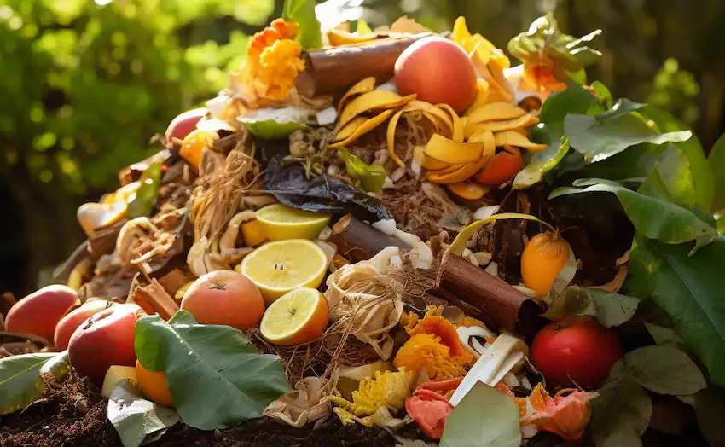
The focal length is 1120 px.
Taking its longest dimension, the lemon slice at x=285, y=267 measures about 7.2 cm.
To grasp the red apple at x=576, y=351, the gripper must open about 7.2 cm.
